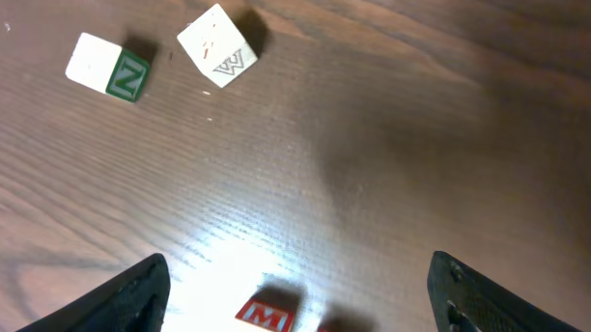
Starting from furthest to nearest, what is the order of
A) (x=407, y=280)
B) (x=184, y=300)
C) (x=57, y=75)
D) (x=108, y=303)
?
1. (x=57, y=75)
2. (x=184, y=300)
3. (x=407, y=280)
4. (x=108, y=303)

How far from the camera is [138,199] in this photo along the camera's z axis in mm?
211

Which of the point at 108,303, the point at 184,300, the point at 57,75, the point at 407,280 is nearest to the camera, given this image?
the point at 108,303

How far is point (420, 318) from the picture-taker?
179 millimetres

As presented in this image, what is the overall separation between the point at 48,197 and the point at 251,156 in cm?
15.4

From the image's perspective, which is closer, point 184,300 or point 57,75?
point 184,300

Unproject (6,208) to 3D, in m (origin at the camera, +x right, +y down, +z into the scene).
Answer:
(-0.213, 0.032, 0.227)

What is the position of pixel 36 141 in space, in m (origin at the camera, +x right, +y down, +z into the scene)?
(-0.190, -0.018, 0.226)

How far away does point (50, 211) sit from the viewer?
221 mm

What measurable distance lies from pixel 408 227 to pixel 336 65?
0.11 meters

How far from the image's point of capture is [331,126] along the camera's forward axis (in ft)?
0.63

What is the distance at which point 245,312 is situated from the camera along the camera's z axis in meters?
0.18

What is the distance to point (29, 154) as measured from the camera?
0.743ft

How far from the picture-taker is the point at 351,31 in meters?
0.19

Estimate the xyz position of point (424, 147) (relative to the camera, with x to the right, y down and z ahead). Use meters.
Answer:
(0.076, -0.011, 0.184)

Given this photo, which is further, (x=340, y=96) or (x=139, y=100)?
(x=139, y=100)

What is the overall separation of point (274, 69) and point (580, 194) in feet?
0.62

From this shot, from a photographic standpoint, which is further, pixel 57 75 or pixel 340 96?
pixel 57 75

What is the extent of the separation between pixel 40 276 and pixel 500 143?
0.32 meters

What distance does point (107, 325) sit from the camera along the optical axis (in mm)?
67

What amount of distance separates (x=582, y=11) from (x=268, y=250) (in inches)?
8.89

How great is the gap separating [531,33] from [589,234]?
0.379ft

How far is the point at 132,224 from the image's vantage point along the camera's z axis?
8.29 inches
